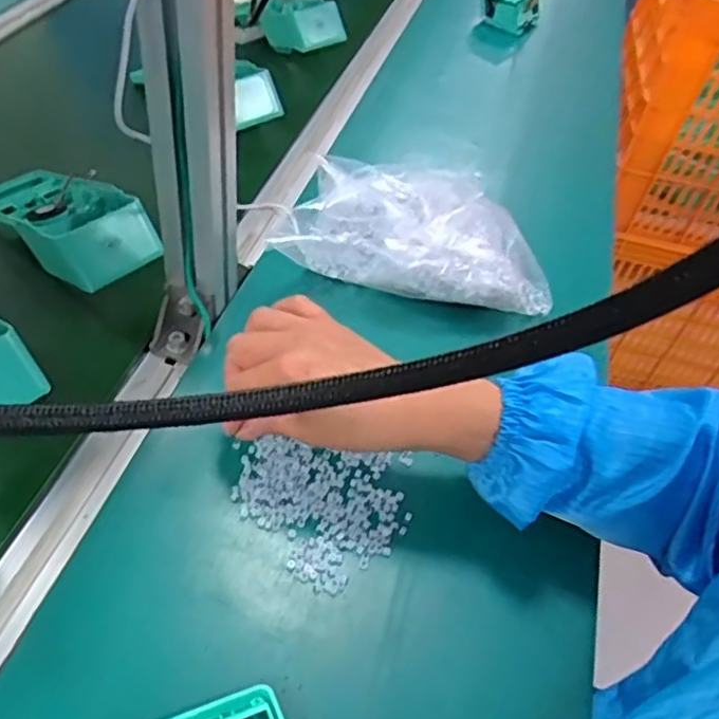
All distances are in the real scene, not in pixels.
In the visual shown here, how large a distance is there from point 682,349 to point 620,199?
1.275 feet

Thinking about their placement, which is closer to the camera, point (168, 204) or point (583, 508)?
point (583, 508)

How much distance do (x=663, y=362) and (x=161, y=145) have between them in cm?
132.6

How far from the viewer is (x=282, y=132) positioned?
2.467 feet

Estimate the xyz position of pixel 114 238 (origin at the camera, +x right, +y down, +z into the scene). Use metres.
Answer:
(-0.193, -0.092, 0.524)

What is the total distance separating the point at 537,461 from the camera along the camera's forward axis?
1.224 ft

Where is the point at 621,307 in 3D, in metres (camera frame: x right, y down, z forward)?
(0.518, -0.098, 1.399)

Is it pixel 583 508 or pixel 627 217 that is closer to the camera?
pixel 583 508

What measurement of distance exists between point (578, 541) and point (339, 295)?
265 millimetres

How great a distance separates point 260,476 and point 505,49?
841 millimetres

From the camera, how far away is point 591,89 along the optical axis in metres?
1.307

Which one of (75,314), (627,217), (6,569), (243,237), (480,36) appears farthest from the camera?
(627,217)

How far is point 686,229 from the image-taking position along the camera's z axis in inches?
51.09

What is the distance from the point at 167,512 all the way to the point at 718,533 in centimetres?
31.4

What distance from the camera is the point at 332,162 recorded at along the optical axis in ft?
1.948

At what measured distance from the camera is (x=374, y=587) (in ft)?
1.284

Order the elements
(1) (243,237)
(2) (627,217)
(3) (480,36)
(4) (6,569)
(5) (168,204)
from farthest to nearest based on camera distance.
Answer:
(2) (627,217)
(3) (480,36)
(1) (243,237)
(5) (168,204)
(4) (6,569)

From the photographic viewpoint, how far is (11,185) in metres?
0.610

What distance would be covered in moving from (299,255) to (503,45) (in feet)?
2.107

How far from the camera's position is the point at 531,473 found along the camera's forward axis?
0.375 m

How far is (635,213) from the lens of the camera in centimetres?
129.4

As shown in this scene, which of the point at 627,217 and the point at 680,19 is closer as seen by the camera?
the point at 680,19

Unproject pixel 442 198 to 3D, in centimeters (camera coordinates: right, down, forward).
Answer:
(6.8, -13.5, 59.3)
